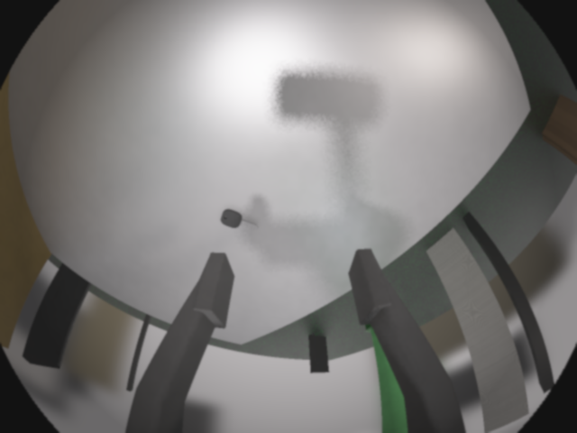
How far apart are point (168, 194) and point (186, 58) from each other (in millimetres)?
133

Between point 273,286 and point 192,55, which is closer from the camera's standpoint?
point 192,55

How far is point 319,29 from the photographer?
3.56 inches

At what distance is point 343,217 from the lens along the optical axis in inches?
7.86

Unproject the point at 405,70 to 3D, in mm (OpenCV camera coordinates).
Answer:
(92, -114, 104)

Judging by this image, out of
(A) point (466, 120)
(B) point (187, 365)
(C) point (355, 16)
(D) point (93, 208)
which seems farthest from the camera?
(D) point (93, 208)

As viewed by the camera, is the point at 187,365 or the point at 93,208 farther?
the point at 93,208

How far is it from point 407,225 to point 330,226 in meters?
0.101

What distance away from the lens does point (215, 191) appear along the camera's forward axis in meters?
0.178

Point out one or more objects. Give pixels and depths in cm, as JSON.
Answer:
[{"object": "key", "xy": [235, 220], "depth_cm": 19.6}]

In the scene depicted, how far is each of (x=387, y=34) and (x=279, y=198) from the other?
0.174 m

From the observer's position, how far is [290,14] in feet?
0.273

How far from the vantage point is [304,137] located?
14.6cm

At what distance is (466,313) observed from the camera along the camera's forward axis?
81.4 centimetres

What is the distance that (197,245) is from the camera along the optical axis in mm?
227

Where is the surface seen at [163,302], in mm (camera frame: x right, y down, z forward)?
(-292, 201, 362)

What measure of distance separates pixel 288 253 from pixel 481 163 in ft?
0.894

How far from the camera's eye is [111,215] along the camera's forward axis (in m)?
0.194
